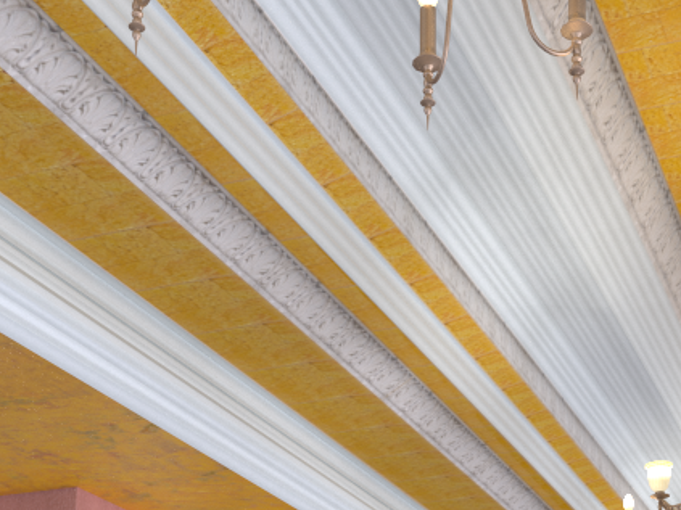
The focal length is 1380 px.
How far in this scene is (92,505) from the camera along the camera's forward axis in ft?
20.0

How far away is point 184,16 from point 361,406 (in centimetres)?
256

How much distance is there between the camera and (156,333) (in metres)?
5.81

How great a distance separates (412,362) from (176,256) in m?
1.52

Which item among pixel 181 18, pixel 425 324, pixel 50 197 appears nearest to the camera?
pixel 181 18

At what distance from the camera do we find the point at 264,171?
5061mm

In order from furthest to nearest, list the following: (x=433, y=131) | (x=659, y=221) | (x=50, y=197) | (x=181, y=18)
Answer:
1. (x=659, y=221)
2. (x=433, y=131)
3. (x=50, y=197)
4. (x=181, y=18)

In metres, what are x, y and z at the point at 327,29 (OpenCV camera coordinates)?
(-0.04, -0.71, 5.09)

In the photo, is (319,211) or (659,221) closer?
(319,211)

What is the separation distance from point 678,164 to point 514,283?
3.15ft

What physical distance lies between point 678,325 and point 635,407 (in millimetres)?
672

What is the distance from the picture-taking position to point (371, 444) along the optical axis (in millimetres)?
7167

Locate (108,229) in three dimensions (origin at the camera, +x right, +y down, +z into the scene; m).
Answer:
(-0.81, -0.07, 5.13)

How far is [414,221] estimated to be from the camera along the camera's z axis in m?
5.94

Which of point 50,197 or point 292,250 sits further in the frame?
point 292,250

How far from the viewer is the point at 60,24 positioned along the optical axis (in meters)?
4.28

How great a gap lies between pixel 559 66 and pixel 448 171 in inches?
22.8

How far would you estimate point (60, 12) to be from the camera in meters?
4.23

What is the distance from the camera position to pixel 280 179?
5170mm

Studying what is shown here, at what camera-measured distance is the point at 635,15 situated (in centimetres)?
594

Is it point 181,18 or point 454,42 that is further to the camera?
point 454,42

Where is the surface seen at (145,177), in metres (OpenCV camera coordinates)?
(-0.63, -0.23, 4.85)

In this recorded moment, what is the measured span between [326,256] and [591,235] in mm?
1708
